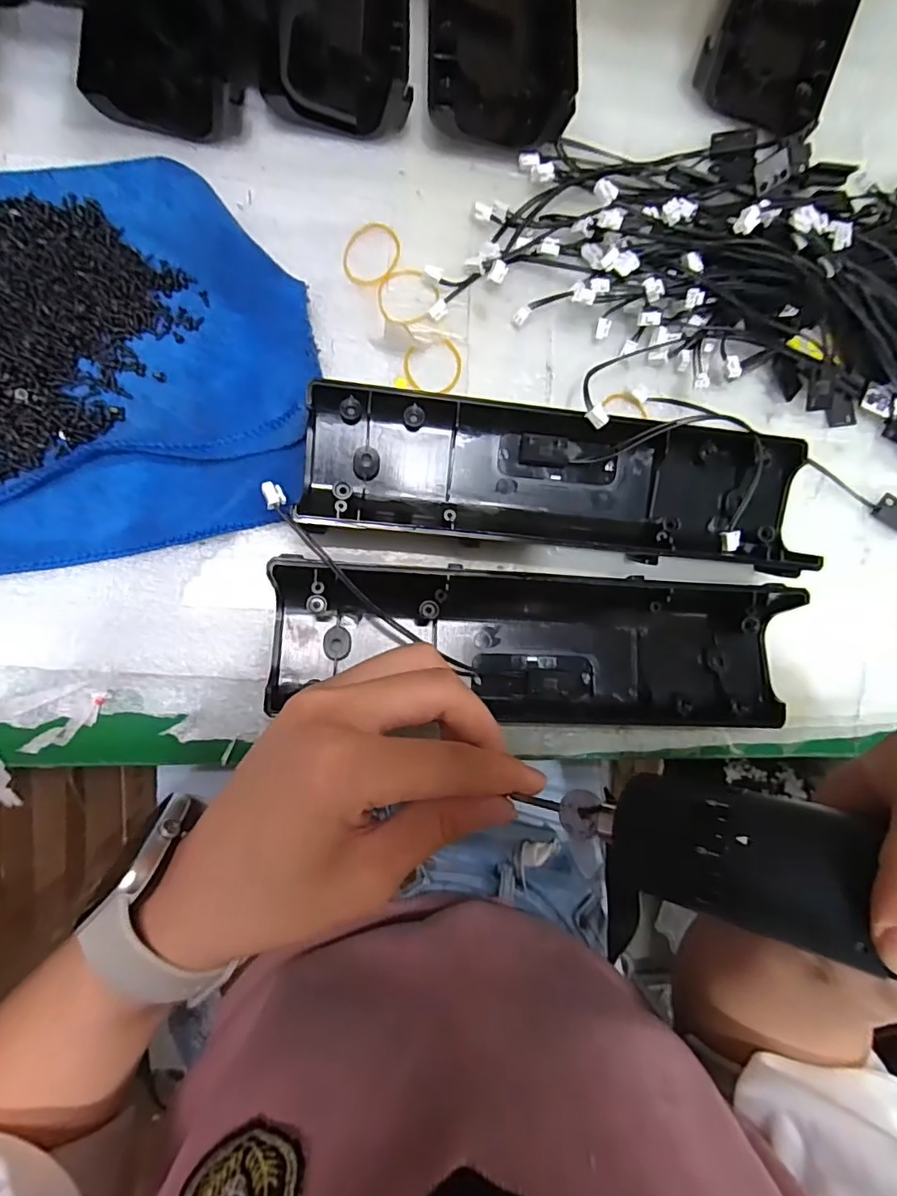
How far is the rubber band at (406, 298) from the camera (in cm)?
28.2
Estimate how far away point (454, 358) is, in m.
0.281
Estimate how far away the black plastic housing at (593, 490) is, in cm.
27.6
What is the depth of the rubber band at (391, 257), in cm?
27.9
